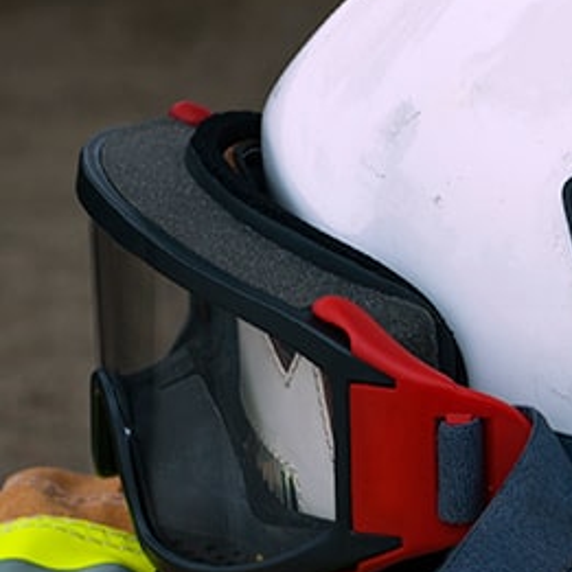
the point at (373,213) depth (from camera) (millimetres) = 751
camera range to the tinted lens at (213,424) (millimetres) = 791
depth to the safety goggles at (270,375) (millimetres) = 759
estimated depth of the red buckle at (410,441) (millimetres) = 722
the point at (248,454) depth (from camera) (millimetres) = 776
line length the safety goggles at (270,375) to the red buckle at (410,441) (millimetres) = 55
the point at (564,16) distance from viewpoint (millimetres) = 737
